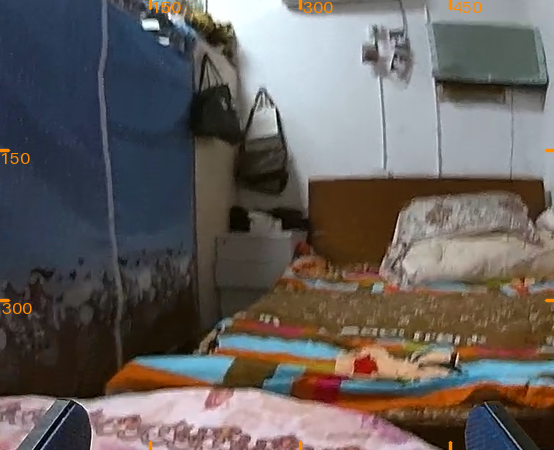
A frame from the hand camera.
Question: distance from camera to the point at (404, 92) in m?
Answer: Approximately 2.58 metres.

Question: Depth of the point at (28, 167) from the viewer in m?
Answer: Approximately 1.02 metres.

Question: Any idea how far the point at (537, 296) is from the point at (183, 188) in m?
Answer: Approximately 1.52 metres.

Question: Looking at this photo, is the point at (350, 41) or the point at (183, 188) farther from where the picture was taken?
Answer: The point at (350, 41).

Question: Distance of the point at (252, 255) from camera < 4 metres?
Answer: Yes.

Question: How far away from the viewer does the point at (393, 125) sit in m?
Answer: Approximately 2.60 metres.

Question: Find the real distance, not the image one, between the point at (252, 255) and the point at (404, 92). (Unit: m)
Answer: Approximately 1.34 metres.

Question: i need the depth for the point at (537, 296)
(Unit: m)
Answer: Approximately 1.48 metres.

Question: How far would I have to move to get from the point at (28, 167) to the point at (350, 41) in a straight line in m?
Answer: Approximately 2.21 metres.

